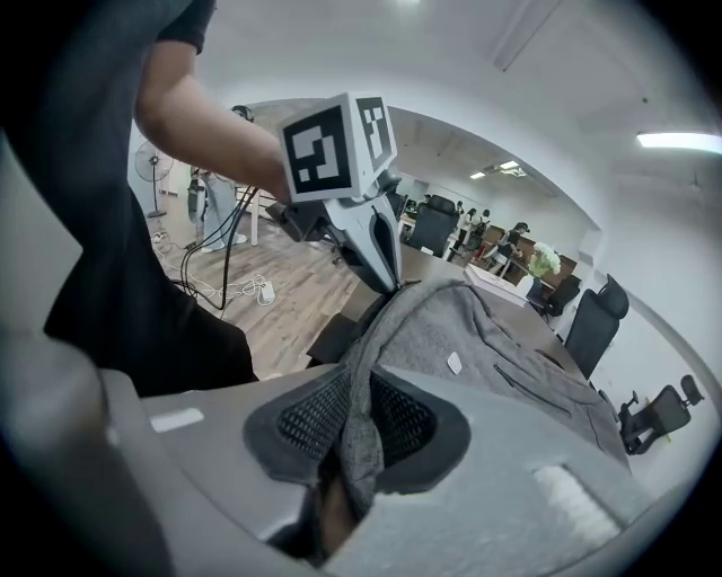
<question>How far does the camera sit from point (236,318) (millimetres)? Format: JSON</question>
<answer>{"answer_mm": 982}</answer>
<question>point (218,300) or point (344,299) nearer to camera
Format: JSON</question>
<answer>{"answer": "point (218,300)"}</answer>
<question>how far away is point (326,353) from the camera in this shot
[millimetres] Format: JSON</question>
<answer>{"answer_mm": 193}</answer>
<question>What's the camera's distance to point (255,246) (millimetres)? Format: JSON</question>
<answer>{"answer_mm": 1854}</answer>
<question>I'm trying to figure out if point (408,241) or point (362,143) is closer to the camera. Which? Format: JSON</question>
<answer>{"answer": "point (362,143)"}</answer>
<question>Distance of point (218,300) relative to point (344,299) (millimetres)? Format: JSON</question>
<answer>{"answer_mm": 1020}</answer>
